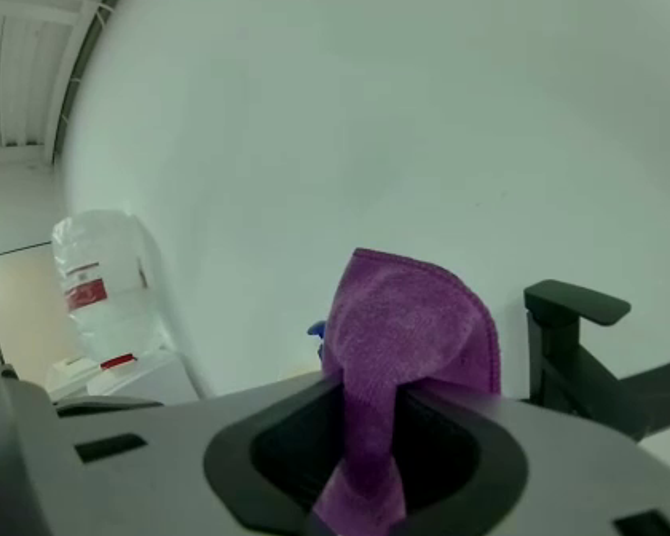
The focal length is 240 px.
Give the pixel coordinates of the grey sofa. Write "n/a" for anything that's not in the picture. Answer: n/a
Find the cloth and give the pixel. Write "n/a" for anything that's not in the picture. Answer: [405, 324]
